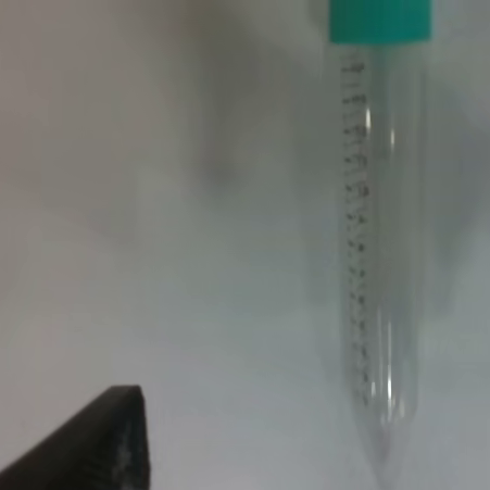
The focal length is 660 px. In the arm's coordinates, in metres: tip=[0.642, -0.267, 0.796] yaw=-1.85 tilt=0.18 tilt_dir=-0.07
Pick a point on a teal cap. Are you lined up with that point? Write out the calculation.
Teal cap: pixel (359, 22)
Spot straight below the gripper: (332, 330)
Error right in the image ≈ 0.004 m
Error up in the image ≈ 0.075 m
Image right, in the arm's axes = (cos(yaw), sin(yaw)) = (cos(-1.85), sin(-1.85)) = (-0.276, -0.961)
Image up, in the arm's axes = (-sin(yaw), cos(yaw)) = (0.961, -0.276)
Move = error right · image right + error up · image up = 0.004 · (-0.276, -0.961) + 0.075 · (0.961, -0.276) = (0.071, -0.025) m
Target = tip + move = (0.642, -0.267) + (0.071, -0.025) = (0.713, -0.292) m
Distance to move = √(0.071² + (-0.025)²) = 0.075 m
Lined up (within 0.02 m)? 0.075 ≥ 0.02, so no
